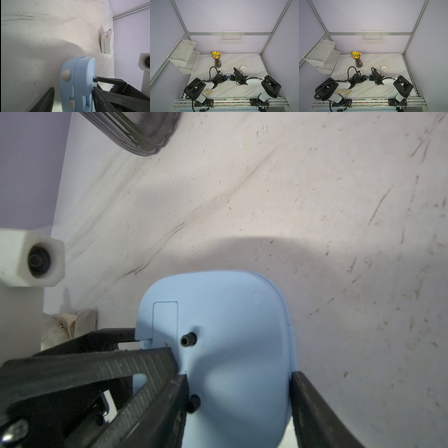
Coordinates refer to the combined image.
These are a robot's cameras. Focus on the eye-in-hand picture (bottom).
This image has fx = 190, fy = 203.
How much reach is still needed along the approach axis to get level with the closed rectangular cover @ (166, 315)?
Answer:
0.024 m
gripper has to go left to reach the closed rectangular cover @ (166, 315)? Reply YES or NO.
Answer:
YES
